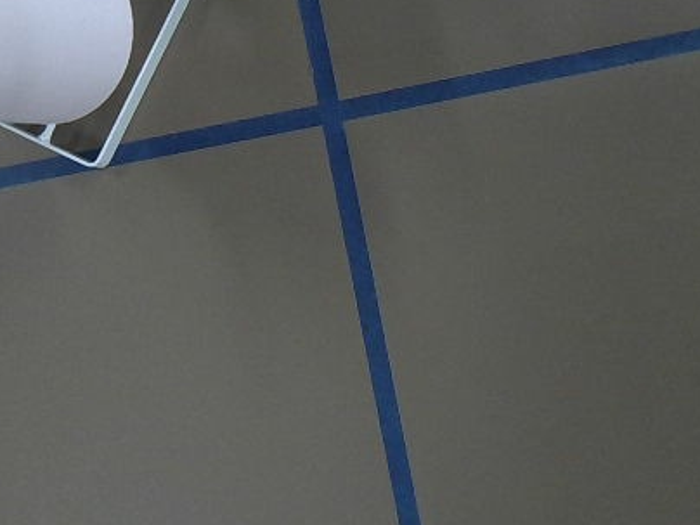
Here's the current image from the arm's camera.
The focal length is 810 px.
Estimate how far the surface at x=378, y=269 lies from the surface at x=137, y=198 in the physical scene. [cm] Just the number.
12.0
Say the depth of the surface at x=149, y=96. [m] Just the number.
0.379
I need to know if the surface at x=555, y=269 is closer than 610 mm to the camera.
yes
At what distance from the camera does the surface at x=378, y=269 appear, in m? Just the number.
0.381
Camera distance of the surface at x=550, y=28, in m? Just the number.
0.369
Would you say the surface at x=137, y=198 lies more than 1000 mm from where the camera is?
no
